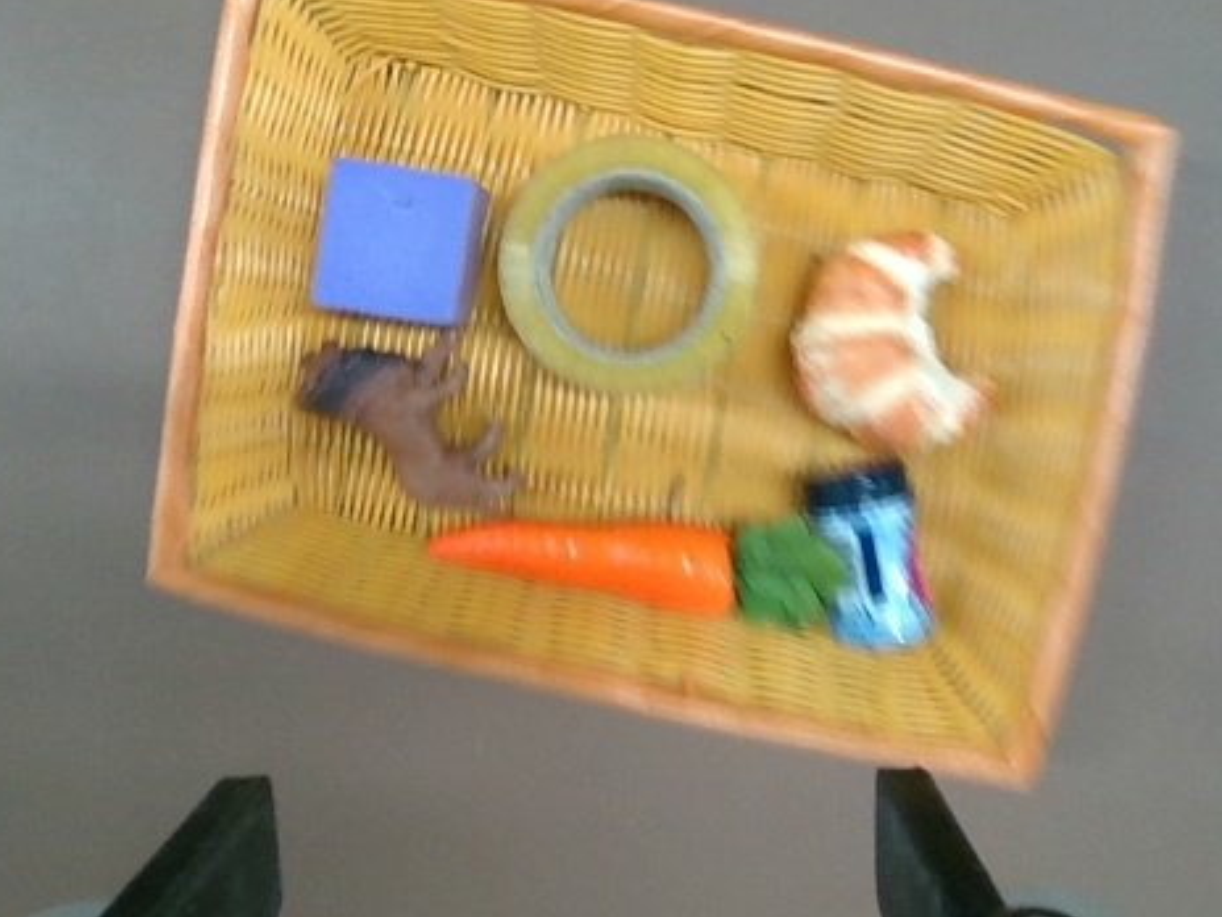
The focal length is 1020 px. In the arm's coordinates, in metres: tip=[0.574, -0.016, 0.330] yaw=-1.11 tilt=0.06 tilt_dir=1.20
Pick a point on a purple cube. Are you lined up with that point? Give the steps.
Purple cube: pixel (404, 227)
Going straight down, the gripper lands at: (646, 493)
Error right in the image ≈ -0.098 m
Error up in the image ≈ 0.120 m
Image right, in the arm's axes = (cos(yaw), sin(yaw)) = (cos(-1.11), sin(-1.11)) = (0.445, -0.896)
Image up, in the arm's axes = (-sin(yaw), cos(yaw)) = (0.896, 0.445)
Move = error right × image right + error up × image up = -0.098 × (0.445, -0.896) + 0.120 × (0.896, 0.445) = (0.064, 0.141) m
Target = tip + move = (0.574, -0.016) + (0.064, 0.141) = (0.638, 0.125) m
Length of the move = √(0.064² + 0.141²) = 0.155 m
Lined up (within 0.02 m)? 0.155 ≥ 0.02, so no
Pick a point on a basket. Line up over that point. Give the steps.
Basket: pixel (362, 48)
Going straight down, the gripper lands at: (646, 493)
Error right in the image ≈ -0.127 m
Error up in the image ≈ 0.207 m
Image right, in the arm's axes = (cos(yaw), sin(yaw)) = (cos(-1.11), sin(-1.11)) = (0.445, -0.896)
Image up, in the arm's axes = (-sin(yaw), cos(yaw)) = (0.896, 0.445)
Move = error right × image right + error up × image up = -0.127 × (0.445, -0.896) + 0.207 × (0.896, 0.445) = (0.129, 0.206) m
Target = tip + move = (0.574, -0.016) + (0.129, 0.206) = (0.703, 0.190) m
Length of the move = √(0.129² + 0.206²) = 0.243 m
Lined up before the move (within 0.02 m)? 0.243 ≥ 0.02, so no
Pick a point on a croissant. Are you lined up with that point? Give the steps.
Croissant: pixel (878, 378)
Going straight down, the gripper lands at: (646, 493)
Error right in the image ≈ 0.102 m
Error up in the image ≈ 0.054 m
Image right, in the arm's axes = (cos(yaw), sin(yaw)) = (cos(-1.11), sin(-1.11)) = (0.445, -0.896)
Image up, in the arm's axes = (-sin(yaw), cos(yaw)) = (0.896, 0.445)
Move = error right × image right + error up × image up = 0.102 × (0.445, -0.896) + 0.054 × (0.896, 0.445) = (0.094, -0.067) m
Target = tip + move = (0.574, -0.016) + (0.094, -0.067) = (0.668, -0.083) m
Length of the move = √(0.094² + (-0.067)²) = 0.115 m
Lined up (within 0.02 m)? 0.115 ≥ 0.02, so no
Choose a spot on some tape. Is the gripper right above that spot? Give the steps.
Tape: pixel (654, 167)
Going straight down, the gripper lands at: (646, 493)
Error right in the image ≈ 0.006 m
Error up in the image ≈ 0.147 m
Image right, in the arm's axes = (cos(yaw), sin(yaw)) = (cos(-1.11), sin(-1.11)) = (0.445, -0.896)
Image up, in the arm's axes = (-sin(yaw), cos(yaw)) = (0.896, 0.445)
Move = error right × image right + error up × image up = 0.006 × (0.445, -0.896) + 0.147 × (0.896, 0.445) = (0.134, 0.060) m
Target = tip + move = (0.574, -0.016) + (0.134, 0.060) = (0.708, 0.044) m
Length of the move = √(0.134² + 0.060²) = 0.147 m
Lined up (within 0.02 m)? 0.147 ≥ 0.02, so no
